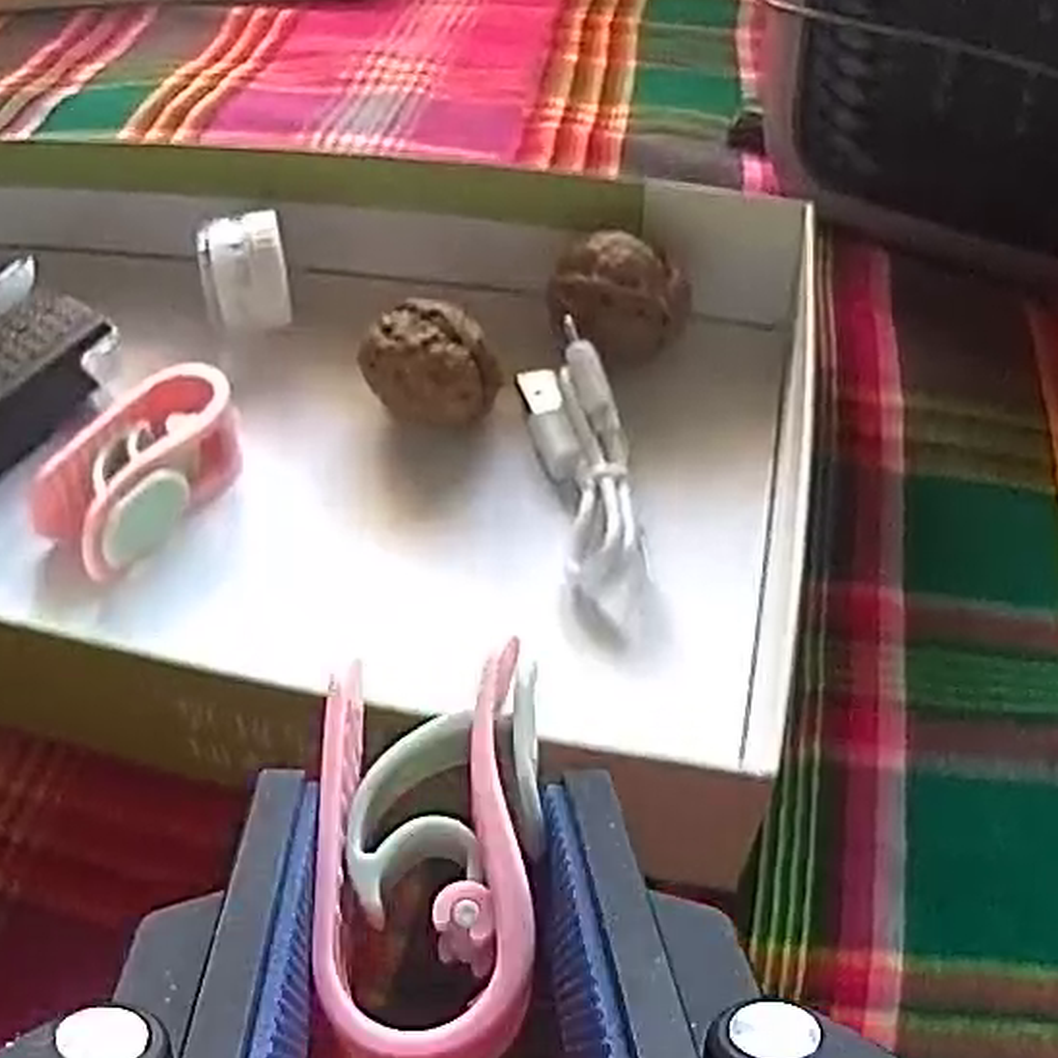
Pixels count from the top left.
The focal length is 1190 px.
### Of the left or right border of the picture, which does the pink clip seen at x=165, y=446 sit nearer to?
left

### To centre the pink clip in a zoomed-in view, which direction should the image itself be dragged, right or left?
right

